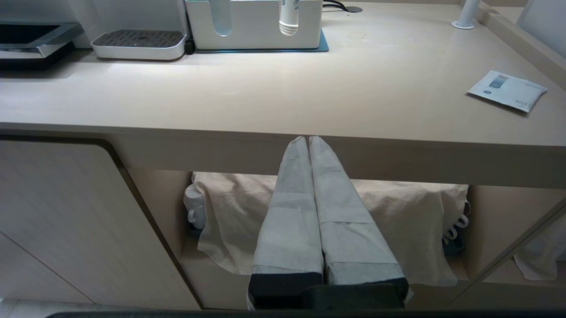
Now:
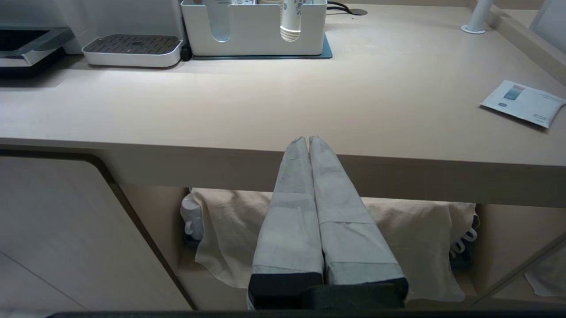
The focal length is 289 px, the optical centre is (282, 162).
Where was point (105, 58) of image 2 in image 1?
[113, 51]
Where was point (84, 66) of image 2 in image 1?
[93, 59]
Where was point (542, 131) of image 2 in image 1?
[522, 115]
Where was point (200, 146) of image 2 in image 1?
[205, 130]
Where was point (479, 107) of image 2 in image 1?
[466, 94]
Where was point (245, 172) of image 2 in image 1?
[247, 155]
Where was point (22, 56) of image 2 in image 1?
[36, 49]
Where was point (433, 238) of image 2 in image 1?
[426, 224]
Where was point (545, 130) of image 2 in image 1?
[526, 114]
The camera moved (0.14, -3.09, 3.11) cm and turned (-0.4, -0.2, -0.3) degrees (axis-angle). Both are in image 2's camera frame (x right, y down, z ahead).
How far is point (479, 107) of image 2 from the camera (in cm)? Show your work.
Match in image 1: (466, 94)
Lens distortion: small
With the camera's turn undone = (466, 94) rotated by (0.4, 0.2, 0.3) degrees = (468, 93)
Disparity in y = 93 − 107 = -14 px
Pixels from centre = 93 − 162 = -69 px
Depth = (focal length × move down − pixels from centre × move ahead) / disparity = (289 × (-3.09) − (-69) × 3.11) / (-14) = (-893.01 − (-214.59)) / (-14) = -678.42 / (-14) = 48.5 cm
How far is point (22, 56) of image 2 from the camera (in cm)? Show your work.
Match in image 1: (36, 49)
Lens distortion: small
With the camera's turn undone = (36, 49) rotated by (0.4, 0.2, 0.3) degrees = (38, 46)
Disparity in x = 38 − 22 = 16 px
Pixels from centre = 38 − 282 = -244 px
Depth = (focal length × move right − pixels from centre × move ahead) / disparity = (289 × 0.14 − (-244) × 3.11) / 16 = (40.46 − (-758.84)) / 16 = 799.3 / 16 = 50.0 cm
